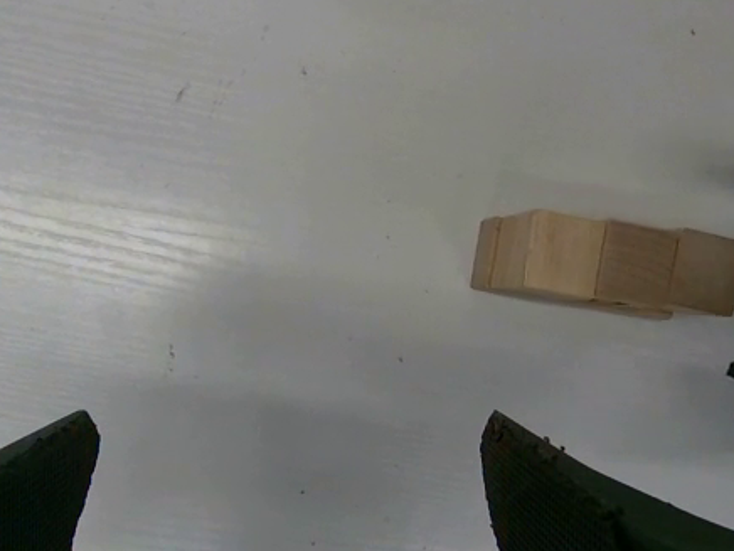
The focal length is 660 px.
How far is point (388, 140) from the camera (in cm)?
27.4
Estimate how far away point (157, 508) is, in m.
0.272
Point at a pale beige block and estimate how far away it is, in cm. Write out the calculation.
Pixel: (709, 262)
Edge pixels: (701, 312), (714, 235)
Size in the image = √((714 − 701)² + (312 − 235)²) = 78 px
Physical size ≈ 3.0 cm
Depth = focal length × physical size ÷ size in the image = 660 × 3.0 ÷ 78 = 25.4 cm
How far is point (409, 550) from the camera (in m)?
0.291
